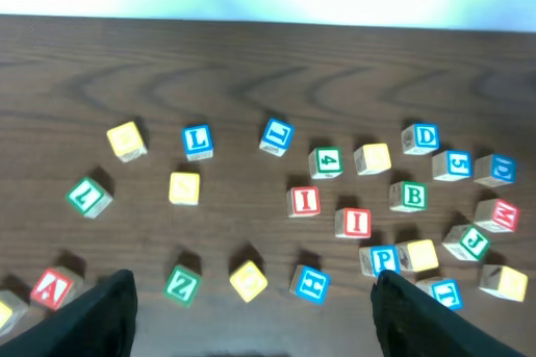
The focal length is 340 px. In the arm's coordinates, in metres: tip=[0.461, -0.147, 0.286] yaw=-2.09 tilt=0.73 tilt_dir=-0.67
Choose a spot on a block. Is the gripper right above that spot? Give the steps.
Block: pixel (503, 283)
Where the gripper would land: (215, 267)
Offset right in the image ≈ 0.321 m
Offset up in the image ≈ -0.015 m
Image right, in the arm's axes = (cos(yaw), sin(yaw)) = (cos(-2.09), sin(-2.09)) = (-0.496, -0.868)
Image up, in the arm's axes = (-sin(yaw), cos(yaw)) = (0.868, -0.496)
Move = offset right × image right + offset up × image up = 0.321 × (-0.496, -0.868) + (-0.015) × (0.868, -0.496) = (-0.172, -0.271) m
New position = tip + move = (0.461, -0.147) + (-0.172, -0.271) = (0.289, -0.418) m
Distance to move = √((-0.172)² + (-0.271)²) = 0.321 m
Lined up (within 0.02 m)? 0.321 ≥ 0.02, so no
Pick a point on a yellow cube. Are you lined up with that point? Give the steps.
Yellow cube: pixel (248, 280)
Where the gripper would land: (215, 267)
Offset right in the image ≈ 0.033 m
Offset up in the image ≈ -0.011 m
Image right, in the arm's axes = (cos(yaw), sin(yaw)) = (cos(-2.09), sin(-2.09)) = (-0.496, -0.868)
Image up, in the arm's axes = (-sin(yaw), cos(yaw)) = (0.868, -0.496)
Move = offset right × image right + offset up × image up = 0.033 × (-0.496, -0.868) + (-0.011) × (0.868, -0.496) = (-0.026, -0.023) m
New position = tip + move = (0.461, -0.147) + (-0.026, -0.023) = (0.435, -0.170) m
Distance to move = √((-0.026)² + (-0.023)²) = 0.035 m
Lined up (within 0.02 m)? 0.035 ≥ 0.02, so no
